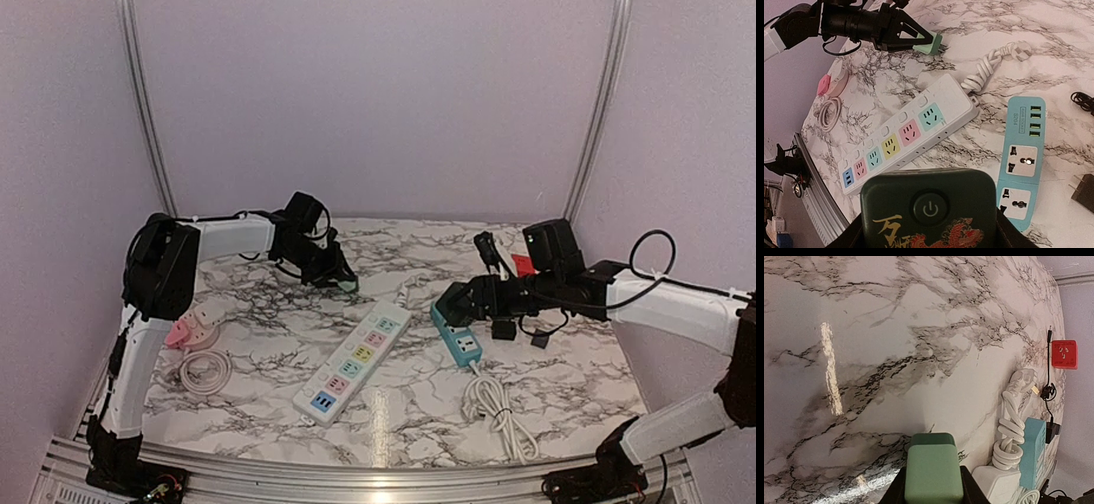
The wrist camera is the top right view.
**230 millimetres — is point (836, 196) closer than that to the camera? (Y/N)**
N

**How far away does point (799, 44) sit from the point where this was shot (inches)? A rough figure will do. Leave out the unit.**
21

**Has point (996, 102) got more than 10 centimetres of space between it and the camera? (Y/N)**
Y

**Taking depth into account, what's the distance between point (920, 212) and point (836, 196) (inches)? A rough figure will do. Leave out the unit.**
16

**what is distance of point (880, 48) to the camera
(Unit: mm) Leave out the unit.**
307

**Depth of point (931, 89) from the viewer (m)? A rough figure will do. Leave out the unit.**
0.27

